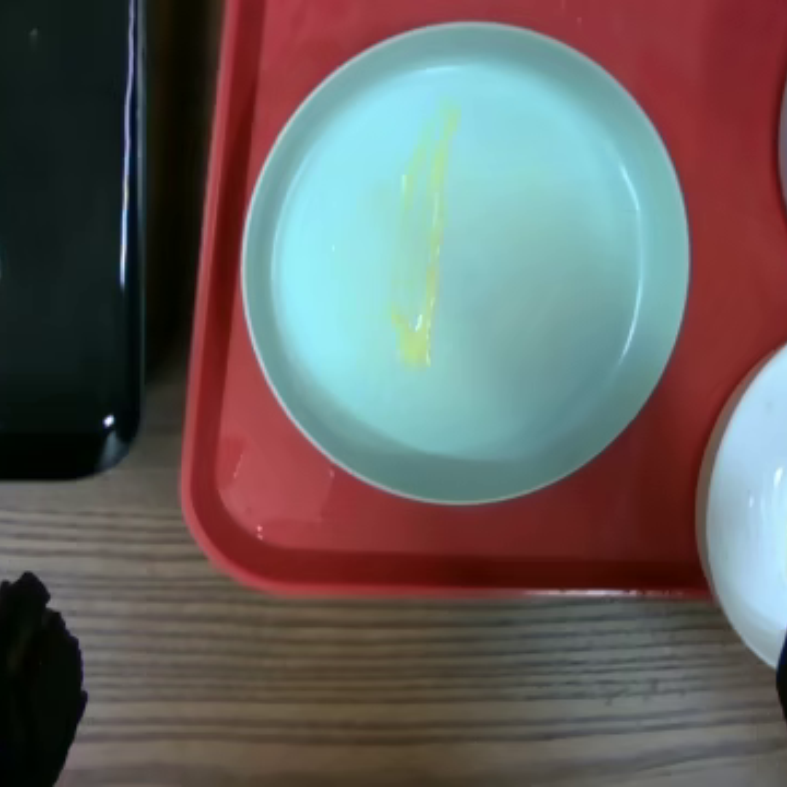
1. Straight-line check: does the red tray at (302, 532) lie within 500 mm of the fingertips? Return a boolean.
true
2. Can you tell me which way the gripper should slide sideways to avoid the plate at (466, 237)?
left
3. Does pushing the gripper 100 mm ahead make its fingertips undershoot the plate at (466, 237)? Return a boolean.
true
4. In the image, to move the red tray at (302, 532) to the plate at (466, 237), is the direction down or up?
up
